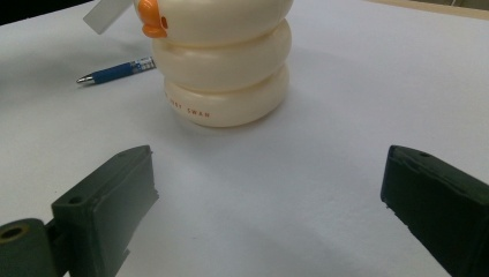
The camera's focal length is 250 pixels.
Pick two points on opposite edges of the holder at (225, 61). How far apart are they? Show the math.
Real span ≈ 8.8 cm
Edges: (156, 63), (285, 63)
Span in pixels = 285 − 156 = 129 px
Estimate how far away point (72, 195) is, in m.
0.06
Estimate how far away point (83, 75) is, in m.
0.27
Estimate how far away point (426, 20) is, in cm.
30.4
